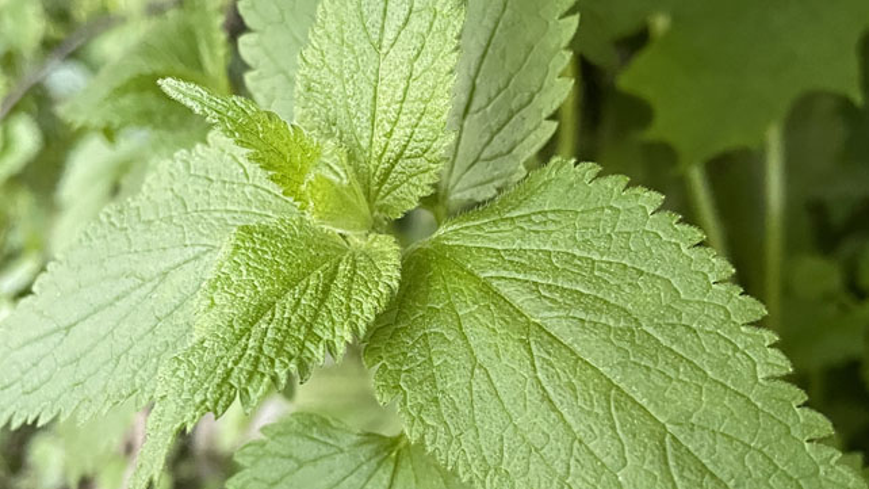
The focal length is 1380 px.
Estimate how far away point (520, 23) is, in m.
0.23
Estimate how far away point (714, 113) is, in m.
0.30
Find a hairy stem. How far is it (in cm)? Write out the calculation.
Position in the image: (774, 222)
Edge pixels: (774, 122), (774, 328)
Span in pixels = 328 - 122 = 206 px
Physical span ≈ 5.1 cm
Distance = focal length * physical span / span in pixels = 1380 * 5.1 / 206 = 34.2 cm
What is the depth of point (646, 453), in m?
0.20
